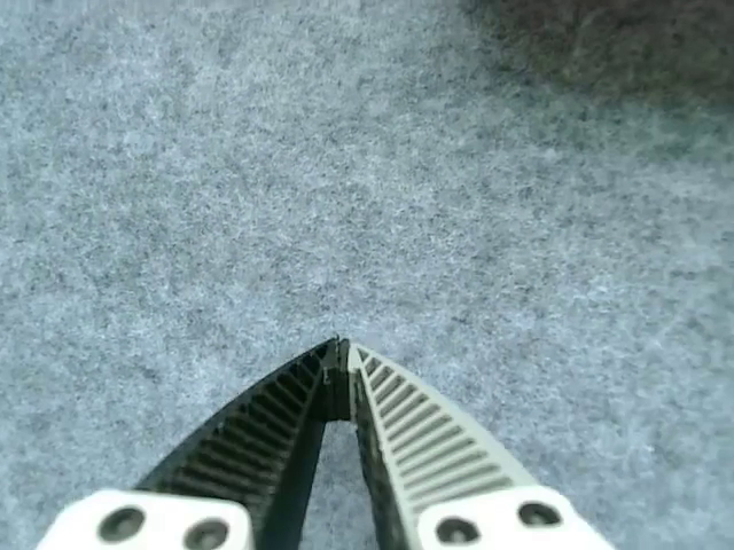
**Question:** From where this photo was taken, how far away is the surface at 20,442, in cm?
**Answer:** 14.5

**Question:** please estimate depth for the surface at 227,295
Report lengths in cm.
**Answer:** 13.9

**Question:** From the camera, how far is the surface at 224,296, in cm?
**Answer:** 13.9

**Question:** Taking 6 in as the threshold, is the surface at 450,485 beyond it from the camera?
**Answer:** no

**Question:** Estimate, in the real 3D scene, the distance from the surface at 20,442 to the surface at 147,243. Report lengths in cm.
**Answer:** 6.6

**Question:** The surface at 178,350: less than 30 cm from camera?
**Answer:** yes

